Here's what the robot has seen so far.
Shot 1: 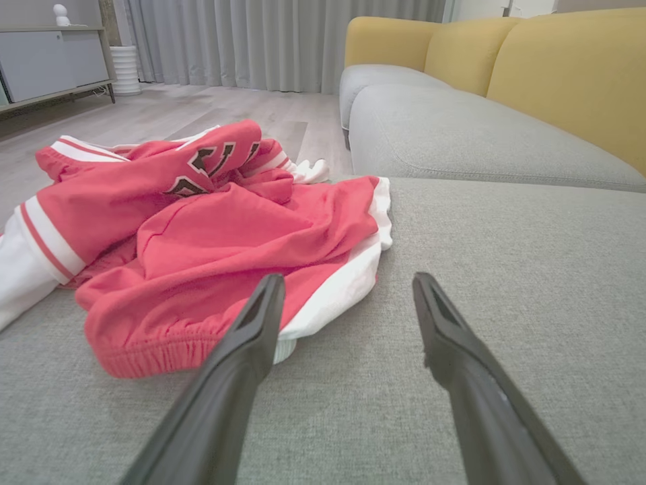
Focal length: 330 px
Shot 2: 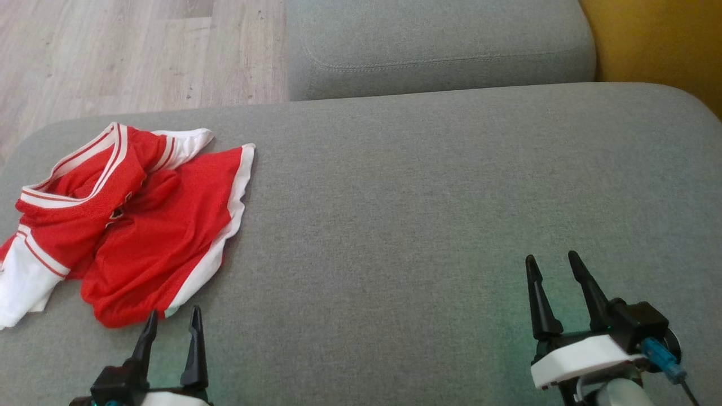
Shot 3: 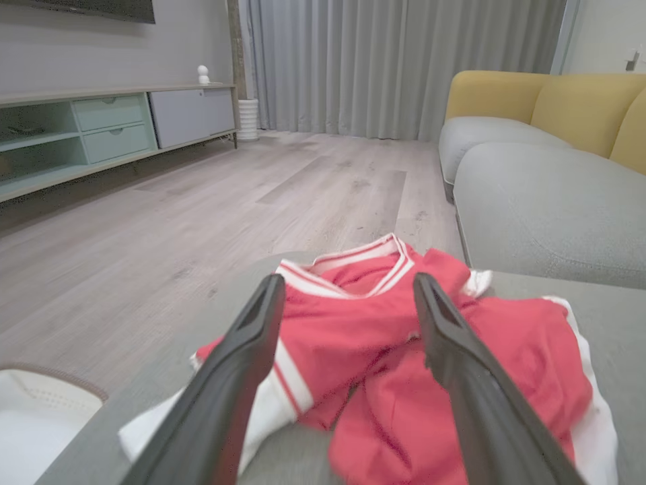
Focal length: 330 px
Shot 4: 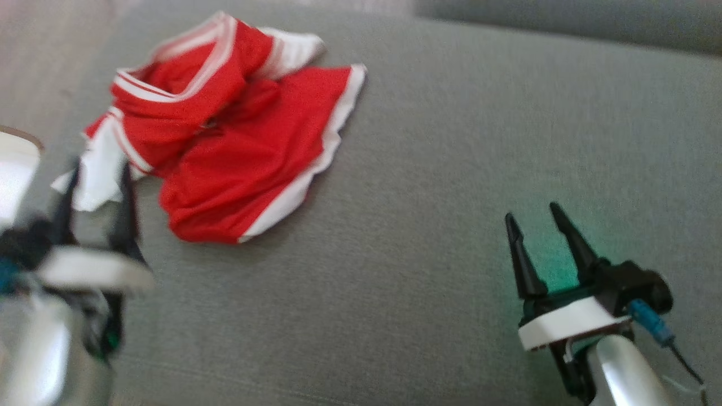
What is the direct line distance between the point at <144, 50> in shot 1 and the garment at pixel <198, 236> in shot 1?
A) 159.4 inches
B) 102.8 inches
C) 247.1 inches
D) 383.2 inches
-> A)
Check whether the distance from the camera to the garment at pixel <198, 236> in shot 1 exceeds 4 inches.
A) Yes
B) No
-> A)
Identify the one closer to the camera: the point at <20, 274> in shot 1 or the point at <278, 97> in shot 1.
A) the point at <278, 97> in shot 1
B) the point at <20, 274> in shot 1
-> B)
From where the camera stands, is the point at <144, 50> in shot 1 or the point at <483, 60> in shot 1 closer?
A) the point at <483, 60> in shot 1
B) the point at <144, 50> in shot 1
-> A)
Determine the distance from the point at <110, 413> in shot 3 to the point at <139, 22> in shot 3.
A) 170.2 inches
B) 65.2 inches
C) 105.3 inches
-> C)
